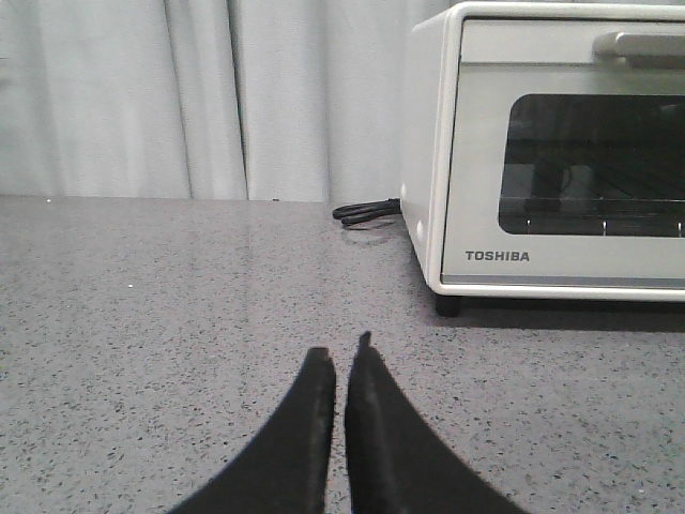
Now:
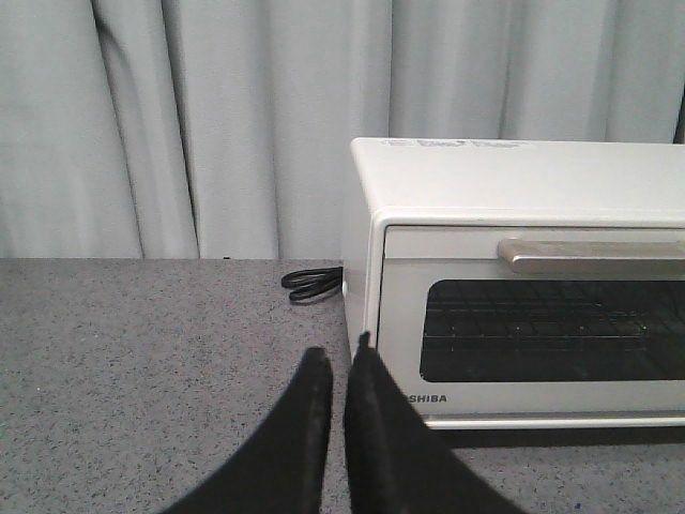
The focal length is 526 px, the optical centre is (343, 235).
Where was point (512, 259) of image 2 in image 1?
[615, 39]
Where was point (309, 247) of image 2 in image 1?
[362, 193]
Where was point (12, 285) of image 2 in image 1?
[60, 214]
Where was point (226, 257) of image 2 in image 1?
[275, 199]
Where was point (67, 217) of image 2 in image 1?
[119, 155]
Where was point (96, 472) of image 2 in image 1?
[135, 334]
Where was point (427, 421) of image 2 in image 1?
[508, 284]
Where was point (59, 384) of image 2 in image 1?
[101, 275]
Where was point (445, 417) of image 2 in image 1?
[527, 280]
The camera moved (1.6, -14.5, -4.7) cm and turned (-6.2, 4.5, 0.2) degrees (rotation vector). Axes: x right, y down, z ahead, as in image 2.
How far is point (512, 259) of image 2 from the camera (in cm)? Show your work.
In image 1: (615, 39)
Lens distortion: small
Without the rotation = (615, 39) rotated by (6.2, -4.5, -0.2) degrees = (575, -21)
Parallax in y = -21 - 259 = -280 px
Pixels from centre = -21 - 235 = -256 px
Depth = (focal length × move down - pixels from centre × move ahead) / parallax = (526 × (-14.5) - (-256) × (-4.7)) / (-280) = (-7627 - 1203.2) / (-280) = -8830.2 / (-280) = 31.5 cm
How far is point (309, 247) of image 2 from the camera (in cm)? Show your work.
In image 1: (362, 193)
Lens distortion: small
Without the rotation = (362, 193) rotated by (6.2, -4.5, -0.2) degrees = (320, 135)
Parallax in y = 135 - 247 = -112 px
Pixels from centre = 135 - 235 = -100 px
Depth = (focal length × move down - pixels from centre × move ahead) / parallax = (526 × (-14.5) - (-100) × (-4.7)) / (-112) = (-7627 - 470) / (-112) = -8097 / (-112) = 72.3 cm
